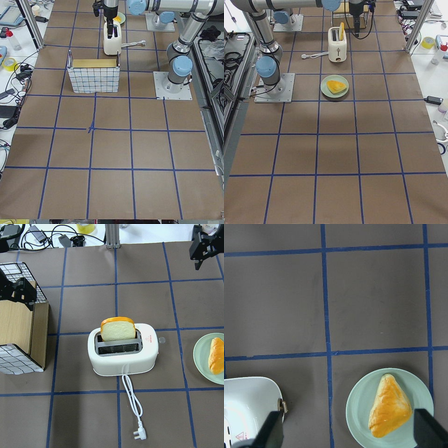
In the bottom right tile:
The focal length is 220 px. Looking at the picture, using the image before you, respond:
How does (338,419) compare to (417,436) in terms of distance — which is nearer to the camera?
(417,436)

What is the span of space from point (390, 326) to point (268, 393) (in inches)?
12.04

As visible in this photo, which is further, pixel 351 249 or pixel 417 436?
pixel 351 249

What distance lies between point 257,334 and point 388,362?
1.026ft

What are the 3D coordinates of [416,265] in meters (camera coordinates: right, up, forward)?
(0.188, 0.164, 0.503)

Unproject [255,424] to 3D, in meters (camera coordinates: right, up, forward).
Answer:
(-0.129, -0.143, 0.345)

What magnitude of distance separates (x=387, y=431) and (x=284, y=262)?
0.447 meters

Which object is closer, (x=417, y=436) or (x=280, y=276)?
(x=417, y=436)

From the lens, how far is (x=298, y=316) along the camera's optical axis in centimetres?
49.9

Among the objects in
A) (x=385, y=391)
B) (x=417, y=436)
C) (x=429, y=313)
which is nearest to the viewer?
(x=417, y=436)

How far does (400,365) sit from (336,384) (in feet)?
0.515

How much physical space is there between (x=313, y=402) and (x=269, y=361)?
0.141m

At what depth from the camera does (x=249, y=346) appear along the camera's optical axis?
1.631ft

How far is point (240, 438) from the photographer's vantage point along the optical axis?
0.340 metres

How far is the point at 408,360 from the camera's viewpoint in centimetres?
51.0

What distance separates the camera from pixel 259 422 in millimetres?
352

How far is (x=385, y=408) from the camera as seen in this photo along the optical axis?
47.2cm

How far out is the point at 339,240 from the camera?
0.496 metres

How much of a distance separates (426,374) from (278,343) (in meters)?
0.355

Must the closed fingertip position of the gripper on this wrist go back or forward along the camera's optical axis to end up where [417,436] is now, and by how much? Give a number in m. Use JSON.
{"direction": "back", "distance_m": 0.020}

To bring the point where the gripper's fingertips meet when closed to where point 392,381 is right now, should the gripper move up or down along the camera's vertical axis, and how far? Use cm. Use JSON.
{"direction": "down", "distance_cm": 4.1}

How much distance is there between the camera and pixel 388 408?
1.546 ft

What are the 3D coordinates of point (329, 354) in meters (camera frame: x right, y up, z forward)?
(-0.015, -0.044, 0.504)

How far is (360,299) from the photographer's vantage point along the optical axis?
0.502 meters

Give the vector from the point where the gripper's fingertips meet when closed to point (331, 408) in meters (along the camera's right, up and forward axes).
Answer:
(-0.017, -0.112, 0.349)

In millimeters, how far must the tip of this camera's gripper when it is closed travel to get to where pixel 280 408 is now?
334

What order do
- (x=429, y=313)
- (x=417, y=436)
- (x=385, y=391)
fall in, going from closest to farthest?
(x=417, y=436) → (x=385, y=391) → (x=429, y=313)
